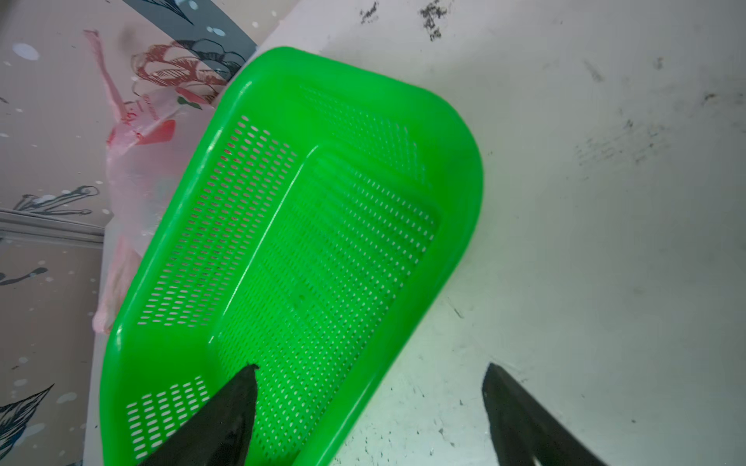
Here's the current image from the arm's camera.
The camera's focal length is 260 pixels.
Operator: In standard image coordinates, is the x value of the pink plastic bag at (159, 130) less than half the image width?
Robot: yes
Operator: To slide the pink plastic bag at (159, 130) away from the centre of the photo, which side of it should you push on, left or right?
Robot: right
